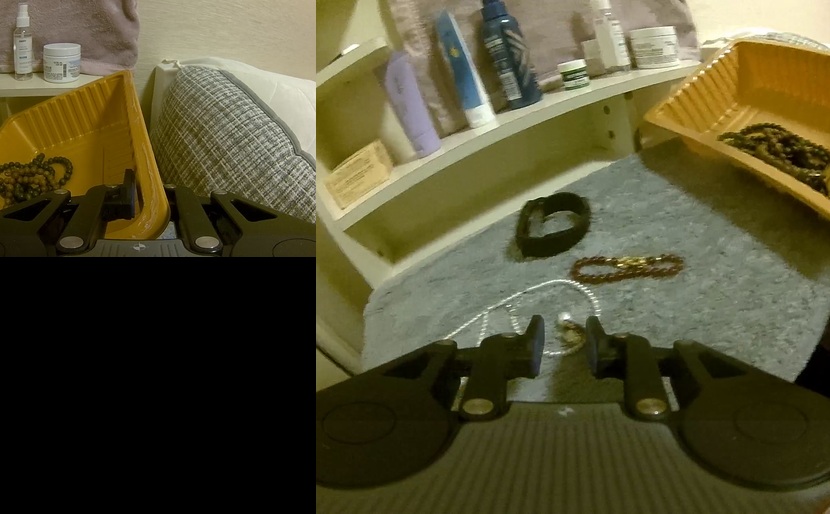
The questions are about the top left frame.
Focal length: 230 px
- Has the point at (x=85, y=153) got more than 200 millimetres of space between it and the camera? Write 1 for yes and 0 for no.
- 1
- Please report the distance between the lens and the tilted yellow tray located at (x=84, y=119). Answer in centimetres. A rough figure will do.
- Looks like 33 centimetres.
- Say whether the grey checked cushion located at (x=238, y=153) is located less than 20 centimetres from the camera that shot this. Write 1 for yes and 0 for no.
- 0
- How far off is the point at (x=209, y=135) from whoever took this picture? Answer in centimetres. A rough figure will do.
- I'd say 27 centimetres.
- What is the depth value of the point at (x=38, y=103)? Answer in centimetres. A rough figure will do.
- 32 centimetres from the camera.
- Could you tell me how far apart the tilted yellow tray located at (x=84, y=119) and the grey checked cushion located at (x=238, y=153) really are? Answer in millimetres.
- That's roughly 217 millimetres.
